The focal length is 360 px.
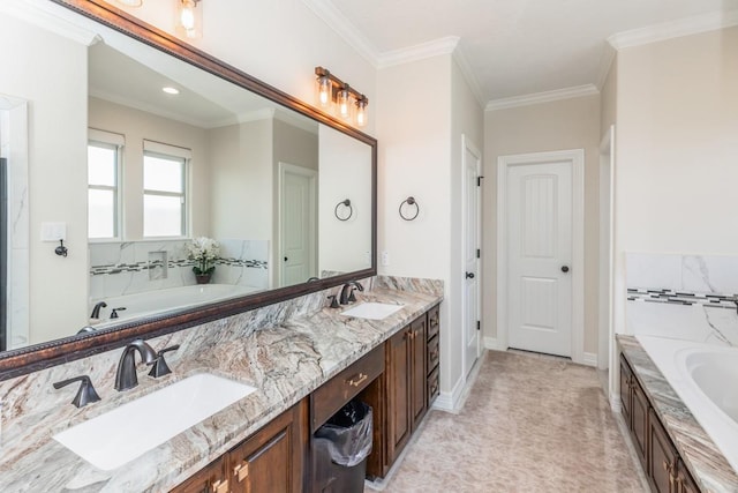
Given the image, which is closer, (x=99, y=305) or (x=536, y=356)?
(x=99, y=305)

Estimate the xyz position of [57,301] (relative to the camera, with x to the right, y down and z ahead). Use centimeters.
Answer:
(-93, 16, 106)

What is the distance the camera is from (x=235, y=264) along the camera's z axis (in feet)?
5.44

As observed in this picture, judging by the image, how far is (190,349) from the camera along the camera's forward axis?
142 cm

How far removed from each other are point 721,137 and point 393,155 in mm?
2142

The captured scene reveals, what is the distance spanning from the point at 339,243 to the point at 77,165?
5.11 feet

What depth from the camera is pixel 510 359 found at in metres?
3.67

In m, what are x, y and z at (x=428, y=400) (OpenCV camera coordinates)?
(0.41, 1.06, 2.48)

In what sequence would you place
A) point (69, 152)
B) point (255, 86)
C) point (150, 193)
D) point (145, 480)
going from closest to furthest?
point (145, 480)
point (69, 152)
point (150, 193)
point (255, 86)

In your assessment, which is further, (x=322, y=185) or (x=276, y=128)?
(x=322, y=185)

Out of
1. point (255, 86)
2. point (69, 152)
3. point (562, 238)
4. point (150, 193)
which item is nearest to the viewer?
point (69, 152)

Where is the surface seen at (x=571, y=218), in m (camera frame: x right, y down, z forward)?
(2.02, -0.28, 3.57)

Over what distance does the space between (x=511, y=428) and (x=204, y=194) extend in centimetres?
240

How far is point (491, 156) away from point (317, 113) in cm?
237

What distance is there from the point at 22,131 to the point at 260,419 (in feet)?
3.37

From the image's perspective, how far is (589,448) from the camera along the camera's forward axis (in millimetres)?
2221

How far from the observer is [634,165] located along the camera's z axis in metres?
2.51

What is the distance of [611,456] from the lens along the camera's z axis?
2.14 m

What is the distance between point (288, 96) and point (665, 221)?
258cm

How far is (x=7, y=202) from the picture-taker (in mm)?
950

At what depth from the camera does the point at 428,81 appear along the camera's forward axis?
8.89 ft

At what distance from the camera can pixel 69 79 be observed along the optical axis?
108 cm

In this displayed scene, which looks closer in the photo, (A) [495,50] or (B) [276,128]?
(B) [276,128]
